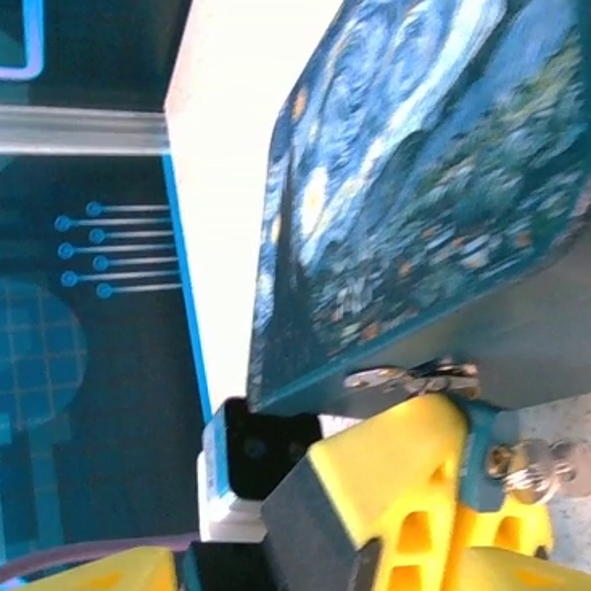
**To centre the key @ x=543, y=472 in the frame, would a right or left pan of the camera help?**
Right

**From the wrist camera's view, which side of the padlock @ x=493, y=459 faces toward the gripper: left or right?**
Left

